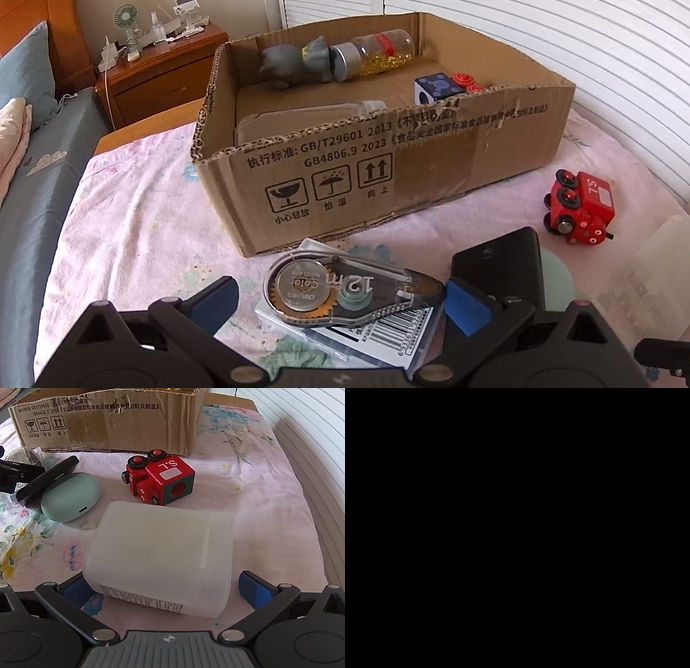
Between the mint-green oval earbud case at 70,497 and the pink floral bedsheet at 265,495, how far is it?
1) 29 millimetres
2) 98 millimetres
3) 181 millimetres
4) 53 millimetres
Answer: 3
What's the distance to the pink floral bedsheet at 265,495 from the camera position?
1) 52 millimetres
2) 27 millimetres
3) 202 millimetres
4) 103 millimetres
Answer: 3
Compare the mint-green oval earbud case at 70,497 with the spot at pixel 209,642: which one is closer to the camera?
1) the spot at pixel 209,642
2) the mint-green oval earbud case at 70,497
Answer: 1
Depth difference? the spot at pixel 15,534 vs. the spot at pixel 167,572.
1) 129 millimetres
2) 252 millimetres
3) 489 millimetres
4) 67 millimetres
Answer: 4
